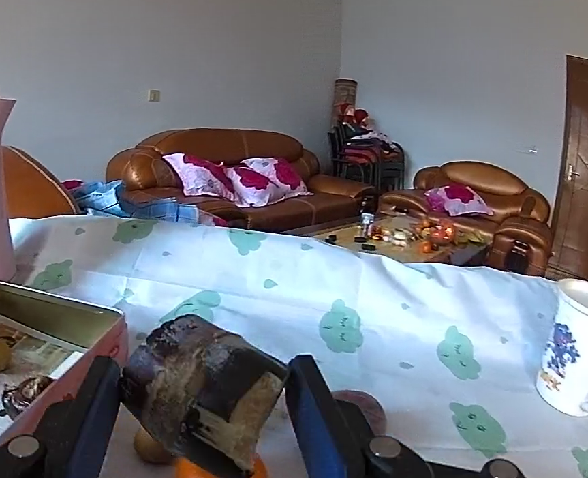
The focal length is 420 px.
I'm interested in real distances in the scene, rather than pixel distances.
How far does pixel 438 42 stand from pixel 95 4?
3.35m

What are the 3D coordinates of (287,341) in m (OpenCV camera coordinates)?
(-0.005, 0.092, 0.371)

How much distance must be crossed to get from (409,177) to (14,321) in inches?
171.40

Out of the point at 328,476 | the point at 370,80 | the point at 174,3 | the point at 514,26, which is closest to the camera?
the point at 328,476

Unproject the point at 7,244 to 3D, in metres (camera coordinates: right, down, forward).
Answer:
(-0.307, 0.003, 0.376)

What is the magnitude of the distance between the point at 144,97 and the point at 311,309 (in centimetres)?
280.1

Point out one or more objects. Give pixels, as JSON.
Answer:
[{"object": "white mug", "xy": [586, 356]}]

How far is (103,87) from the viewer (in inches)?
98.11

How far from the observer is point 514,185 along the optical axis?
3435 millimetres

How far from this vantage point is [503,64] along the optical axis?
3.60m

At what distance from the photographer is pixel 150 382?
9.9cm

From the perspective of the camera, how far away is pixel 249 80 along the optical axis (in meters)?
3.54

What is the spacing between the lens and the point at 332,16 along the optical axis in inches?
172.48

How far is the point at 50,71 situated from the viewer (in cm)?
215.2

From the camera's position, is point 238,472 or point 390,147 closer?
point 238,472

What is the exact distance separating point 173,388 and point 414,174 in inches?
175.96

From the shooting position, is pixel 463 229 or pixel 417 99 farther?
pixel 417 99

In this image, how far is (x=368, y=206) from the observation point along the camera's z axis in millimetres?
3664
